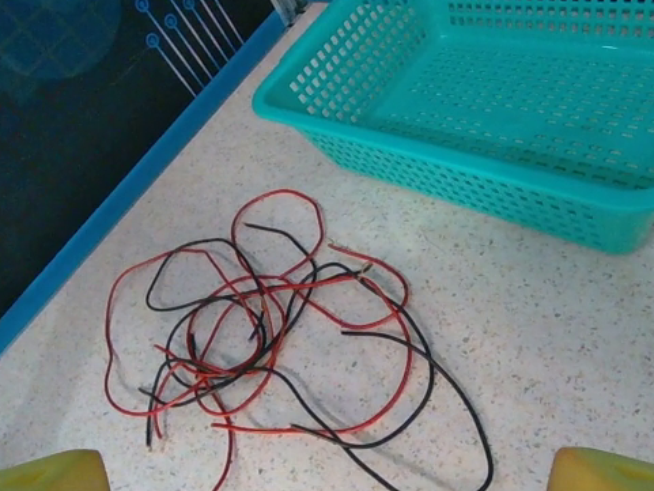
How far does the camera sit from the point at (267, 153)? Give it in cm.
Answer: 60.3 cm
Compute the depth of the point at (558, 40) in camera coordinates. Give it in cm.
Answer: 49.7 cm
Depth reading at the point at (396, 295)? Give it in cm.
Answer: 42.2 cm
Straight-line distance, the point at (31, 306) to the point at (526, 343)? Give it in cm.
Answer: 58.4 cm
Estimate the distance that separates the point at (267, 153) and the point at (396, 295). Give it in cm.
Answer: 26.1 cm
